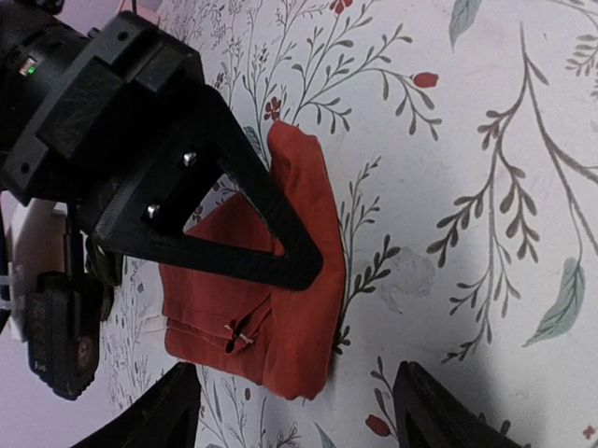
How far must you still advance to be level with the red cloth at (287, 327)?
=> roughly 28 mm
